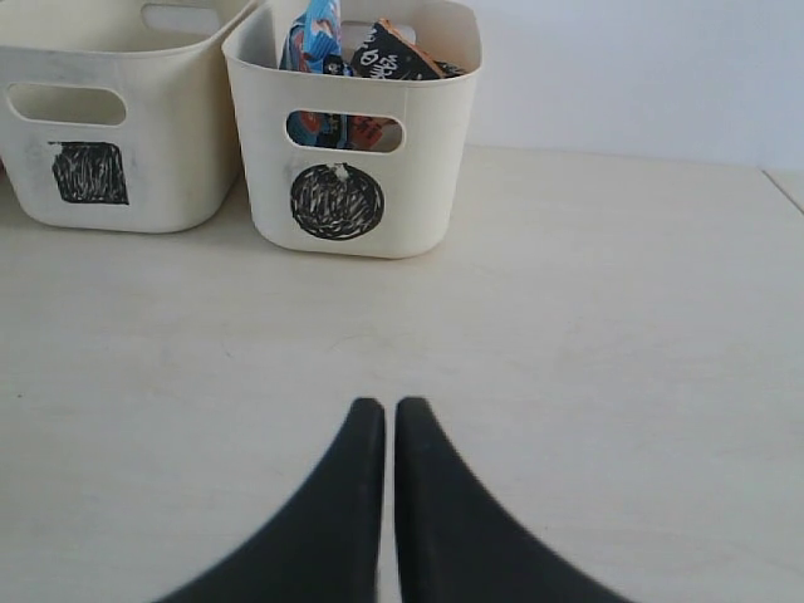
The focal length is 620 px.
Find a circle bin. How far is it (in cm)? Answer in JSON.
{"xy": [403, 185], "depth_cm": 43.0}
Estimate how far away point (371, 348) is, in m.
0.395
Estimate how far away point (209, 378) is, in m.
0.366
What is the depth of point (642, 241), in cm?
52.1
